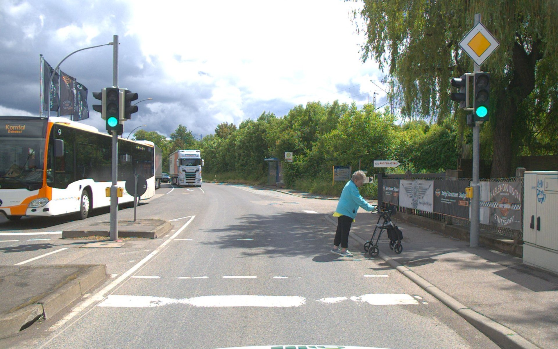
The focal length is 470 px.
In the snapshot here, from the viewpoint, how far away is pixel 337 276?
7.04 m

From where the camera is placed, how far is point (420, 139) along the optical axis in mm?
37710

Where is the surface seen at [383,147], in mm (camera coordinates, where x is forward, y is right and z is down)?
(36020, 7662, -1758)

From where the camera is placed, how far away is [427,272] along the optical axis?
6.92m

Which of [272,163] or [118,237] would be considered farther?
[272,163]

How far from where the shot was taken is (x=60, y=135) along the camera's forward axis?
43.5ft

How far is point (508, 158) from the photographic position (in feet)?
65.7

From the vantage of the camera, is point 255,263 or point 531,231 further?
point 255,263

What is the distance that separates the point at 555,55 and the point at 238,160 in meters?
61.4

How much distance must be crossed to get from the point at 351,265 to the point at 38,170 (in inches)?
414

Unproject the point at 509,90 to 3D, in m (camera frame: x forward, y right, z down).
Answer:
(19.22, 9.27, -3.19)

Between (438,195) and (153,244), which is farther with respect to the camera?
(438,195)

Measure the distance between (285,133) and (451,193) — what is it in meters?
36.9

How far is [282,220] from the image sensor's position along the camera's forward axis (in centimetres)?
1489

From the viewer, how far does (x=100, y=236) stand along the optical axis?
10.4m

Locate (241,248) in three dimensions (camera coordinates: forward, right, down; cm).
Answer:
(949, -85, 147)

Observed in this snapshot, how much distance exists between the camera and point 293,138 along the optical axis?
4610cm

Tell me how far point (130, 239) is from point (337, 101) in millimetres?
32533

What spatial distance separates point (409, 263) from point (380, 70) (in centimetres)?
1285

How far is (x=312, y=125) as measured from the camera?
47.8 meters

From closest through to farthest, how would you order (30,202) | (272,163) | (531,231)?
(531,231) < (30,202) < (272,163)

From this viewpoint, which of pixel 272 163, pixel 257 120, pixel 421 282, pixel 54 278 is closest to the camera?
pixel 54 278

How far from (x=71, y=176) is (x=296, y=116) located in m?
38.0
